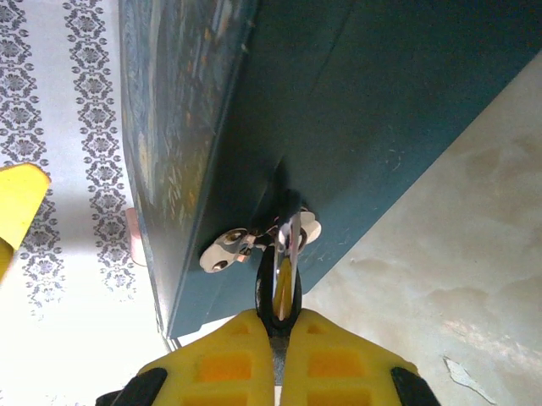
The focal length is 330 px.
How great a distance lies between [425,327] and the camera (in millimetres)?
115

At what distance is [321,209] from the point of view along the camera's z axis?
0.098 m

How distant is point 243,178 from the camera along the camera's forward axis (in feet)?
0.239

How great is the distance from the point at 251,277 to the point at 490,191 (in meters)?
0.078

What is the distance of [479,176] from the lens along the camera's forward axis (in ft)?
0.305

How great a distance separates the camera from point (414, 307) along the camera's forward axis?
11.9cm

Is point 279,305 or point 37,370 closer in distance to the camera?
point 279,305

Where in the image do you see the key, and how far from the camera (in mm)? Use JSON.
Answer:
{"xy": [289, 233], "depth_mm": 79}

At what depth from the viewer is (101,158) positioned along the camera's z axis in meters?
0.698

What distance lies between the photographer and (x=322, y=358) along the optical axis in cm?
7.1

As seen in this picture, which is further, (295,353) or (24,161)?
(24,161)

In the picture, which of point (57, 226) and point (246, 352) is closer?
point (246, 352)

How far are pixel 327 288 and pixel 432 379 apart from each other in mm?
60

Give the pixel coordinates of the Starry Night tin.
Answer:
[380,101]

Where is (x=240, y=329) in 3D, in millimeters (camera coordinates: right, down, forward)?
(-8, 30, 80)

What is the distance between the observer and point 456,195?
0.099m

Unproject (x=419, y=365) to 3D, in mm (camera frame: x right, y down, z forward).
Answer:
(54, 58, 120)

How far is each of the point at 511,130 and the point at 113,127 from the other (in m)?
0.750

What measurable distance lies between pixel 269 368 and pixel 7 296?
78.3 centimetres
